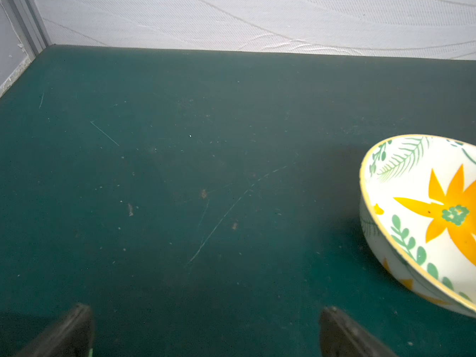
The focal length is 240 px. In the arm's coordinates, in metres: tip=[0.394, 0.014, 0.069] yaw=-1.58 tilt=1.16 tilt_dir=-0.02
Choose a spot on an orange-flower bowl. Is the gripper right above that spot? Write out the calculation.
Orange-flower bowl: at (454, 208)
Going straight down, the gripper lands at: (205, 345)
Offset right in the image ≈ 0.186 m
Offset up in the image ≈ 0.078 m
Image right, in the arm's axes = (cos(yaw), sin(yaw)) = (cos(-1.58), sin(-1.58)) = (-0.009, -1.000)
Image up, in the arm's axes = (-sin(yaw), cos(yaw)) = (1.000, -0.009)
Move = offset right * image right + offset up * image up = 0.186 * (-0.009, -1.000) + 0.078 * (1.000, -0.009) = (0.076, -0.187) m
Target = tip + move = (0.394, 0.014) + (0.076, -0.187) = (0.470, -0.173) m
Distance to move = sqrt(0.076^2 + (-0.187)^2) = 0.202 m
Lined up (within 0.02 m)? 0.202 >= 0.02, so no
